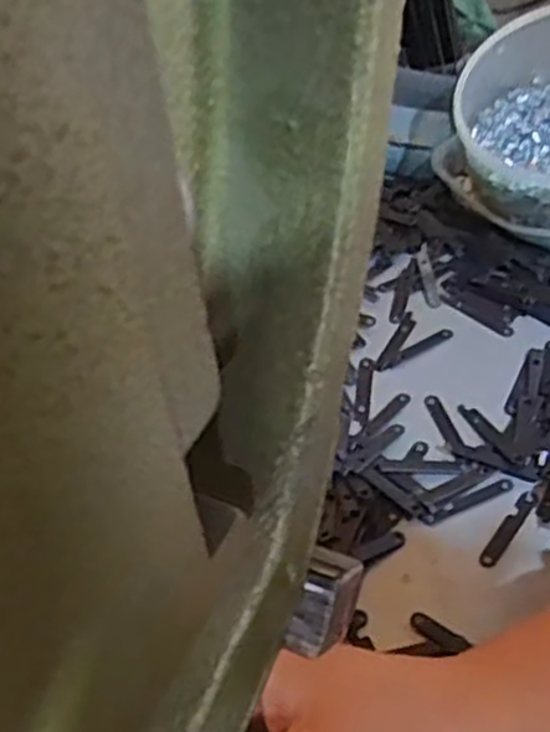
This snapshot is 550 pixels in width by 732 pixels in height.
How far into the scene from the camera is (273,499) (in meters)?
0.175

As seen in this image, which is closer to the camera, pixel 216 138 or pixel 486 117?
pixel 216 138

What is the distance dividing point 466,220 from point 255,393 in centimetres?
46.7

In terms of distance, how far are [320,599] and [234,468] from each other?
0.037m

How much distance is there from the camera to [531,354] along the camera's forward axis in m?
0.518

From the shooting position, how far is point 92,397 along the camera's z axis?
0.103m

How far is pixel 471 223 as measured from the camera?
60.6 centimetres

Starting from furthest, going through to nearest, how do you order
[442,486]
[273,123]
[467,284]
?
[467,284] > [442,486] > [273,123]

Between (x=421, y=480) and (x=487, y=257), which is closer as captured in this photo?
(x=421, y=480)

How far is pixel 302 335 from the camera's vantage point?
170 millimetres

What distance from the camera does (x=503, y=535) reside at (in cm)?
42.9

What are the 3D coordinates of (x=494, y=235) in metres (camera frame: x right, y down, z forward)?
(0.145, -0.082, 0.589)

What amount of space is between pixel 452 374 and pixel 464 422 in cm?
4.1

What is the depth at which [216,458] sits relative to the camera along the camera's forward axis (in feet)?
0.590

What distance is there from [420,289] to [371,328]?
0.050 meters

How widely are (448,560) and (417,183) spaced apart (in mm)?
317

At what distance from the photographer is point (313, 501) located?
180mm

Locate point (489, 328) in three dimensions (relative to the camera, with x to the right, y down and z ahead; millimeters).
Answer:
(133, -21, 545)

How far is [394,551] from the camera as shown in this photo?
427mm

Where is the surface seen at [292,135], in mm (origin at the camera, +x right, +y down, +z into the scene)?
(3, -39, 163)

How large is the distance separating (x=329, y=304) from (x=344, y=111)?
0.033m

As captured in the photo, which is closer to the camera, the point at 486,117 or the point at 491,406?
the point at 491,406

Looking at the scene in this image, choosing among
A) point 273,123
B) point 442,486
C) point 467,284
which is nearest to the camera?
point 273,123
